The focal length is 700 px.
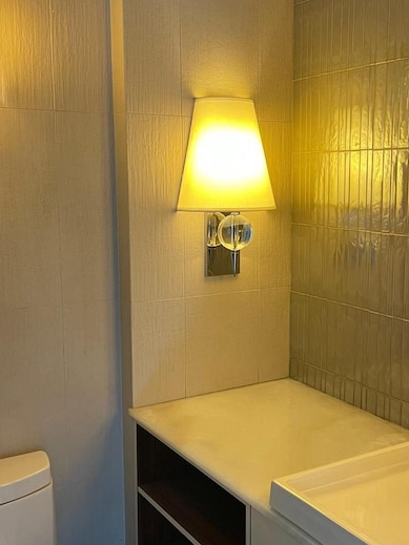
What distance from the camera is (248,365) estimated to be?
2240mm

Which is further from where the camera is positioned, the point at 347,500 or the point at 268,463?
the point at 268,463

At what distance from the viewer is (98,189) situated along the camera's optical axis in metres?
2.01

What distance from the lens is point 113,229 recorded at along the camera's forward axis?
205cm

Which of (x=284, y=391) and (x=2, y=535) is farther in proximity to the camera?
(x=284, y=391)

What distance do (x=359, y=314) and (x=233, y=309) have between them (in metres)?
0.41

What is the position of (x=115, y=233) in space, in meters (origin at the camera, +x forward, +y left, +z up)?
(2.05, 0.26, 0.11)

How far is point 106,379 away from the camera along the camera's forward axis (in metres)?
2.10

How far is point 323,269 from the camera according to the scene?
212cm

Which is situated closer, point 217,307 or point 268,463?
point 268,463

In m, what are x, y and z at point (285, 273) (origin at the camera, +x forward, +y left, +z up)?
(2.27, -0.27, 0.00)

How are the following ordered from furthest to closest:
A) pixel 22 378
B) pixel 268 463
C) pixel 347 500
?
1. pixel 22 378
2. pixel 268 463
3. pixel 347 500

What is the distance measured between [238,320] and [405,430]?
62 cm

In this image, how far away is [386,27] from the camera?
1.80 m

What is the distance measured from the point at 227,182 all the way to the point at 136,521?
1.04 meters

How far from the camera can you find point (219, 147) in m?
1.93

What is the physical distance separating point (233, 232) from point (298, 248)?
0.29m

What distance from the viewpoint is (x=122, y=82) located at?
193 cm

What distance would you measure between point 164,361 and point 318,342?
483mm

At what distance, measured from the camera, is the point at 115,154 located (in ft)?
6.62

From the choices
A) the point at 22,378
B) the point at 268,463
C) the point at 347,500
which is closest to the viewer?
the point at 347,500

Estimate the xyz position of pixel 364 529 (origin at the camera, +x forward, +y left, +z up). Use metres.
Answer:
(1.27, -0.29, -0.47)

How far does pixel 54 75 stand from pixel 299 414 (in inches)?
45.9
